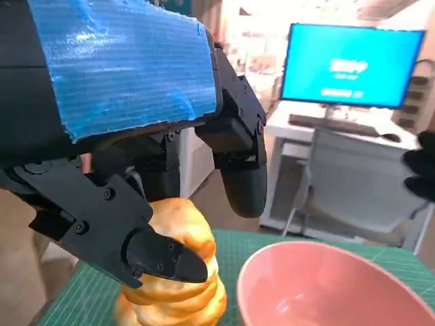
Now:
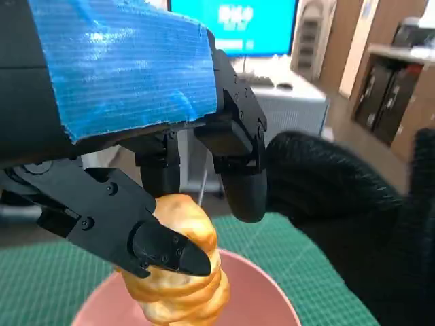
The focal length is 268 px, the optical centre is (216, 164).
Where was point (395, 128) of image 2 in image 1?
out of view
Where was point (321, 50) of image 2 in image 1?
[430, 107]
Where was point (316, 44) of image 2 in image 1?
[424, 101]
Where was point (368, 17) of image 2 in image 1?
out of view
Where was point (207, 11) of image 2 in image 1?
[321, 61]
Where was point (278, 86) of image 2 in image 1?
[383, 136]
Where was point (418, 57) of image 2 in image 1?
out of view
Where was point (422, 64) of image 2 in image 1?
out of view
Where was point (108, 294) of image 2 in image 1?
[261, 263]
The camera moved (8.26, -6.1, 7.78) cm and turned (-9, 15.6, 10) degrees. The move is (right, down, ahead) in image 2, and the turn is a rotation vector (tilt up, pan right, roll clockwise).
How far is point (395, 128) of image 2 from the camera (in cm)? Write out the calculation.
In image 1: out of view, so can't triangulate
Depth: about 252.4 cm
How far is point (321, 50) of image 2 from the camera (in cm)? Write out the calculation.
In image 1: (430, 107)
Lens distortion: small
Without the rotation = (430, 107) rotated by (9, -15.6, -10) degrees = (323, 46)
Disparity in y = 46 - 50 = -4 px, too small to triangulate
Depth: about 421.9 cm
